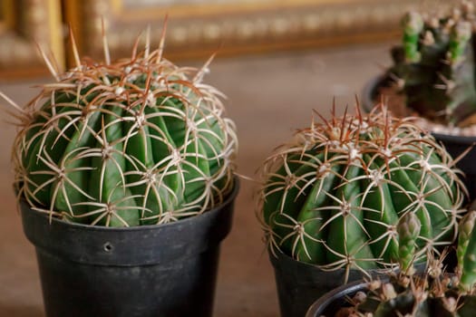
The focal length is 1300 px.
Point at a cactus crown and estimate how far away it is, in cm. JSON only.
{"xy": [125, 142], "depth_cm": 51.4}
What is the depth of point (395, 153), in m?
0.520
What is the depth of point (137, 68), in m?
0.548
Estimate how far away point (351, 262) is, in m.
0.509
